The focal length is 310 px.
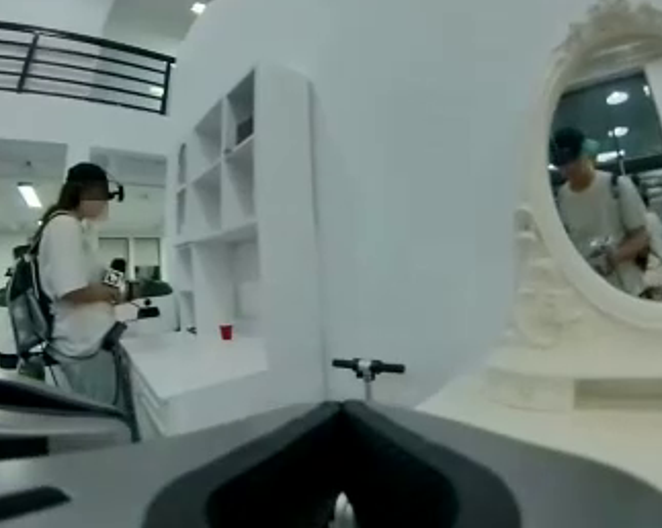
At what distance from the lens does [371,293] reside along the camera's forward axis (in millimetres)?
1000

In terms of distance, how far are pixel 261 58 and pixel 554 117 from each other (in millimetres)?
1563

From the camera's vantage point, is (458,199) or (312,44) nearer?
(458,199)

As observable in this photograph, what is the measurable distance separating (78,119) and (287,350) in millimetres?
3131

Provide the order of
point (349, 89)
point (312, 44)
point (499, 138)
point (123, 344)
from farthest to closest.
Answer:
point (123, 344)
point (312, 44)
point (349, 89)
point (499, 138)

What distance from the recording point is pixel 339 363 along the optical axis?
3.217ft

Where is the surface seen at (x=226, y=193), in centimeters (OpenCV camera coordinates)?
(-44.3, -29.5, 125.2)

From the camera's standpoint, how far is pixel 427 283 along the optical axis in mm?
852

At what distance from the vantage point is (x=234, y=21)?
1.83m

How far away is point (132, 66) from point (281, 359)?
378.3cm

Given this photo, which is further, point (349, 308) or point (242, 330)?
point (242, 330)

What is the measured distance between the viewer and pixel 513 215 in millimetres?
662

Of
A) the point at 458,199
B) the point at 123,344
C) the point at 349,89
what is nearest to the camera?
the point at 458,199

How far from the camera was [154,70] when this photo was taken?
9.910 ft

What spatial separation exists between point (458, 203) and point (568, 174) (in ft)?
0.94

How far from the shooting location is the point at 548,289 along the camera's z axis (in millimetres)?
587

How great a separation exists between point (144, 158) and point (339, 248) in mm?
2905

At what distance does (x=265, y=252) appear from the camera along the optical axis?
103.4cm

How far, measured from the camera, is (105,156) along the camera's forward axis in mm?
2693

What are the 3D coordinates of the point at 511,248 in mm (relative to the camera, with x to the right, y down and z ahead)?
(433, -34, 675)

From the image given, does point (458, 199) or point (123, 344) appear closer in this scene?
point (458, 199)

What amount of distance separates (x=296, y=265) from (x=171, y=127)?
2.73 metres

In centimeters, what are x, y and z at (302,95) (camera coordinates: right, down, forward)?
(-12.5, -70.0, 117.6)
